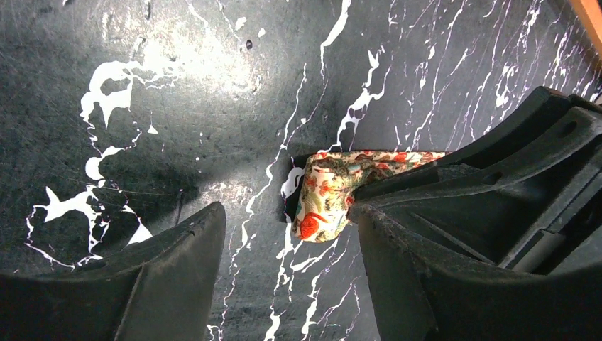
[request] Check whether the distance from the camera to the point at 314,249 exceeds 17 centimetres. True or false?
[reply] True.
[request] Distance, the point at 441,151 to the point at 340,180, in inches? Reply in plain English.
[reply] The distance of the point at 441,151 from the point at 340,180 is about 6 inches.
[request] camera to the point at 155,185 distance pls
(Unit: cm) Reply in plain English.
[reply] The camera sees the point at 155,185 at a depth of 14 centimetres.
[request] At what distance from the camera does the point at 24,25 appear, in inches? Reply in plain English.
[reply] The estimated depth of the point at 24,25 from the camera is 4 inches.
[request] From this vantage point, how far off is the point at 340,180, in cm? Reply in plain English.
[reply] The range from the camera to the point at 340,180 is 18 centimetres.
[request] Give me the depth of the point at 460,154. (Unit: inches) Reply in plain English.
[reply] The estimated depth of the point at 460,154 from the camera is 7 inches.
